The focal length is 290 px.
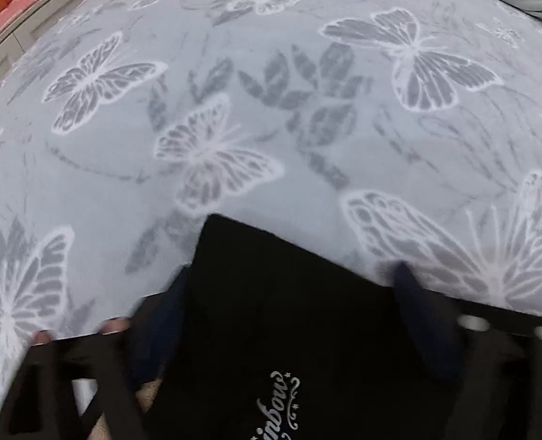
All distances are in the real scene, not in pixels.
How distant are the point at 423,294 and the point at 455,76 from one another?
18.0 centimetres

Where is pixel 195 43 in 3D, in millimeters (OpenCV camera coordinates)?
(-64, -141, 199)

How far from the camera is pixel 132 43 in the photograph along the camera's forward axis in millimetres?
212

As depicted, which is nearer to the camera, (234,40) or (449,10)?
(234,40)

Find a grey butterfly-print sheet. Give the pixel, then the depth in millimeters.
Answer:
(247, 92), 169 millimeters

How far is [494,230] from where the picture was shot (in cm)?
12.1

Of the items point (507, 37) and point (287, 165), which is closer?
point (287, 165)

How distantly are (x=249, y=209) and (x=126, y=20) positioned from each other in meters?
0.280

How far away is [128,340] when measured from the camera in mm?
73

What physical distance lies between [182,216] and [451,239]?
0.435 feet

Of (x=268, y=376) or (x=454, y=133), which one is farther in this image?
(x=454, y=133)

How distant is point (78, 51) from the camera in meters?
0.225

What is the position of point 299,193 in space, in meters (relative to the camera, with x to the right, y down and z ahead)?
(0.014, -0.013, 0.139)

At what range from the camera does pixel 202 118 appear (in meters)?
0.163

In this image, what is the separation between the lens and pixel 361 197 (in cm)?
13.6

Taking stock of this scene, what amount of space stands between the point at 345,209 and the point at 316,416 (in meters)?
0.095

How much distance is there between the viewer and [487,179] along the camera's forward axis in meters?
0.133

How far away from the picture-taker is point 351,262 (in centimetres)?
12.4
